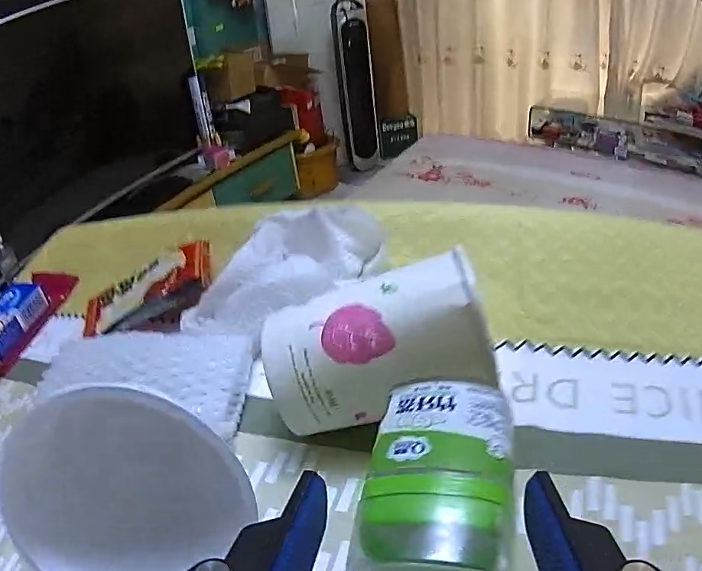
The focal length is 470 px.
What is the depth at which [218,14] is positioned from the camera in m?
2.042

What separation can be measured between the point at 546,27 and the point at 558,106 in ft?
1.529

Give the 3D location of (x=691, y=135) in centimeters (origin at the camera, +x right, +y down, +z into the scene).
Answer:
(157.3, -81.1, 175.6)

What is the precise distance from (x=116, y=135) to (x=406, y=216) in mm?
1715

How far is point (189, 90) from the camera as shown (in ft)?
5.878

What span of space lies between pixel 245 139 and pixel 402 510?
1.959 m

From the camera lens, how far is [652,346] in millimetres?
202

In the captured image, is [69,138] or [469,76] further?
[469,76]

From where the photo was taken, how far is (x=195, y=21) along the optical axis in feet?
6.394

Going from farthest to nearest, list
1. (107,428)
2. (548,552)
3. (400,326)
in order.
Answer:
1. (400,326)
2. (107,428)
3. (548,552)

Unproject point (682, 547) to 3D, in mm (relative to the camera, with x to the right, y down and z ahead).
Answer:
(121, 93, 121)

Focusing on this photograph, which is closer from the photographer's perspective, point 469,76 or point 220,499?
point 220,499

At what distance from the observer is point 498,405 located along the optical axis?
0.145 metres

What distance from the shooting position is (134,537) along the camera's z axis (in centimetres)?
13.6

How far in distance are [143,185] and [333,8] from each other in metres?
1.186

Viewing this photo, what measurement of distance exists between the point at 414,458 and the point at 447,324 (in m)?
0.049

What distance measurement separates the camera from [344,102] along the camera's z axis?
2261 mm

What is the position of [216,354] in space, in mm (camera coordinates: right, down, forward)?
(-67, 32, 226)

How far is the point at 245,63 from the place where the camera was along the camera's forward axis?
1883mm

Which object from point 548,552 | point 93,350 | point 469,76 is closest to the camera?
point 548,552

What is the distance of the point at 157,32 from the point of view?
5.302 ft

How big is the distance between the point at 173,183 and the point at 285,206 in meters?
1.542

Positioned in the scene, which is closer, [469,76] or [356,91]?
[356,91]
